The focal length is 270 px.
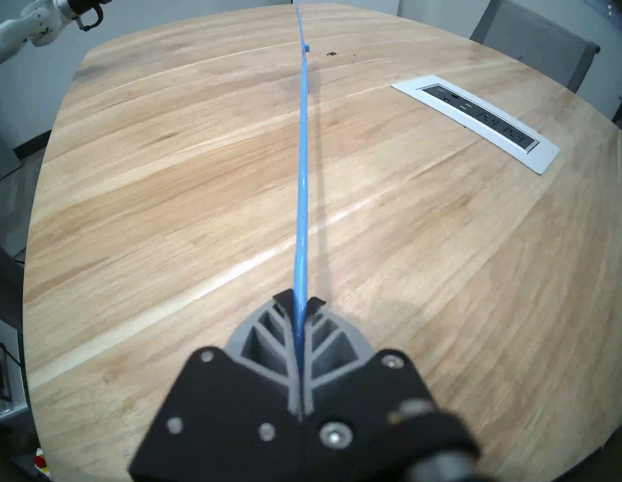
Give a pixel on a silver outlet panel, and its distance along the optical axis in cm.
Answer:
(481, 118), 34.8 cm

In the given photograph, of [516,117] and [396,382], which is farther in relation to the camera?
[516,117]

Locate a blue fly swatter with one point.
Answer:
[302,178]

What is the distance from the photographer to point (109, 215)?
0.208 metres

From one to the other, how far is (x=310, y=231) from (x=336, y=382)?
0.148m

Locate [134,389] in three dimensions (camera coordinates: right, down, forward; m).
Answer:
(-0.101, 0.087, 0.134)

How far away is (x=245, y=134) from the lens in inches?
11.34

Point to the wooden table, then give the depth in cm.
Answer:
[141, 193], 22.6 cm

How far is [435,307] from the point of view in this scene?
17.7 cm

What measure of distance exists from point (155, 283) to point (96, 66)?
0.607 meters

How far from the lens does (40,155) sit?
148.8 cm

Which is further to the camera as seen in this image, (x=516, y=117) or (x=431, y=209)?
(x=516, y=117)

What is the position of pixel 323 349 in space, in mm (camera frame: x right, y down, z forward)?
(4, 35, 85)

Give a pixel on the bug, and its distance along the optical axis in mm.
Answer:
(331, 53), 470 mm

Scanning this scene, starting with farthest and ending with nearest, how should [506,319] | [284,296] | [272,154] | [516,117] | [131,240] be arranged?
[516,117] → [272,154] → [131,240] → [506,319] → [284,296]

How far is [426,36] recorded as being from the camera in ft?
2.095

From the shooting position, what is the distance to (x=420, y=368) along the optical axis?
15.3 centimetres

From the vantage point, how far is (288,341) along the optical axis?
0.090 meters

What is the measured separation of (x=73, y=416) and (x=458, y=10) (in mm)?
3175

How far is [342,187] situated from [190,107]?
242mm

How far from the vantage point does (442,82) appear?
416 millimetres
